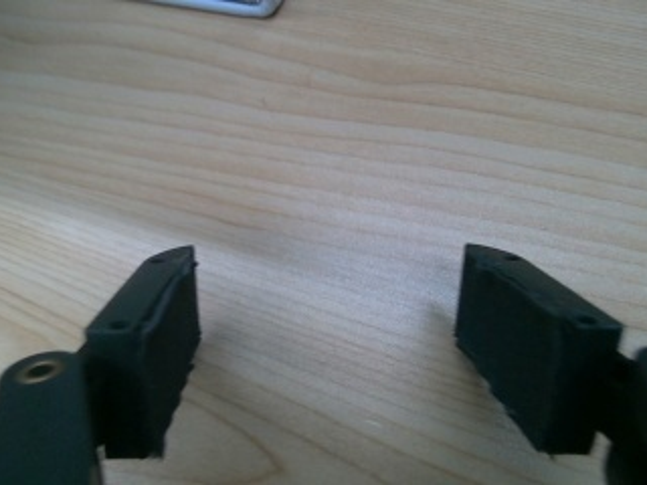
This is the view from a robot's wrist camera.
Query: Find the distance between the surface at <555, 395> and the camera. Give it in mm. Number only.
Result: 67
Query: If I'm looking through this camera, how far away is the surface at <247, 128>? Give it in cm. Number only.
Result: 14.1
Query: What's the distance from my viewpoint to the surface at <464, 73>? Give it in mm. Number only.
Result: 158
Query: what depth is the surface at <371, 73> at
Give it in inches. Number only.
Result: 6.1
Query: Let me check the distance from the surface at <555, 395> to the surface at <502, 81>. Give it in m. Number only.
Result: 0.122
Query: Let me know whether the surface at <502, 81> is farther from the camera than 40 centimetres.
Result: No
